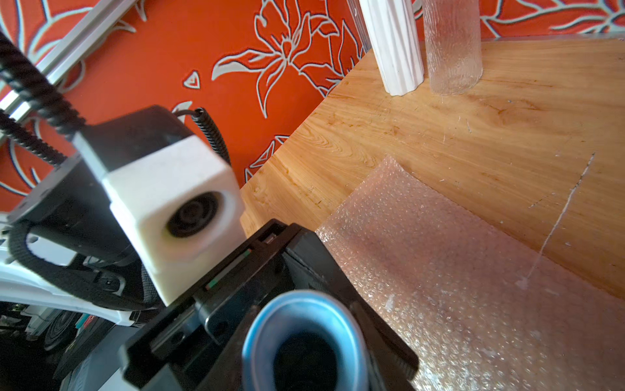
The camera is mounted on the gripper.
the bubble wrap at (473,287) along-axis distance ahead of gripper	5 inches.
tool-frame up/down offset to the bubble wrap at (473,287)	5 inches down.
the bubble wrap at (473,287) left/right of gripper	Right.
